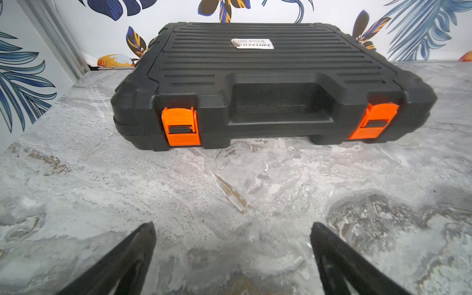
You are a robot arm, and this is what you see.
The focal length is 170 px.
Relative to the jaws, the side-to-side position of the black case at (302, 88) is 0.09 metres right.
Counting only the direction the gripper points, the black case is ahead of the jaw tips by 0.15 metres.
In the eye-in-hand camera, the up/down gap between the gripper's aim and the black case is 0.05 metres up.
